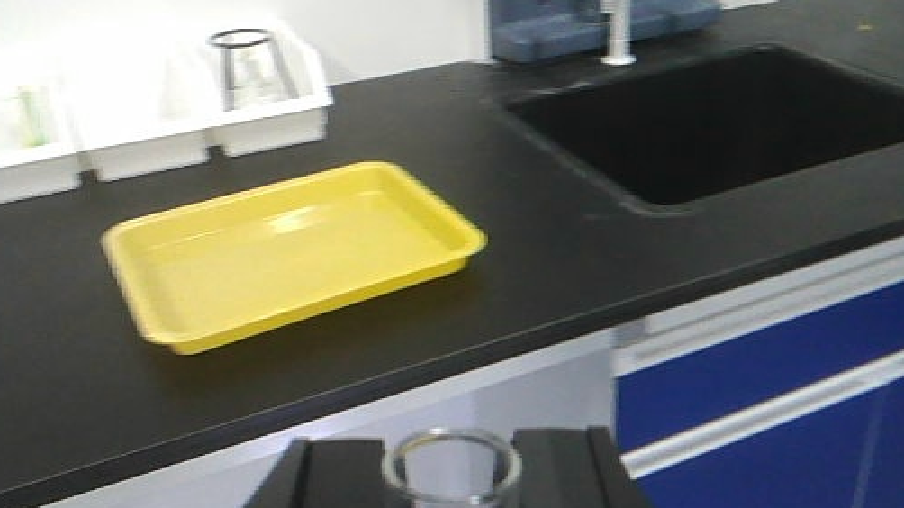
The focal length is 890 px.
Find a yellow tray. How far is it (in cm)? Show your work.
Pixel: (218, 271)
Endpoints: (127, 297), (438, 200)
Size in the image = √((438 − 127)² + (297 − 200)²) = 326 px
Real size ≈ 32.9 cm
Distance = focal length × real size ÷ size in the image = 890 × 32.9 ÷ 326 = 89.8 cm
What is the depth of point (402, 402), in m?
0.77
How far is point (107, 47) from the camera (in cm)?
124.5
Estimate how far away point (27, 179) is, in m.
1.08
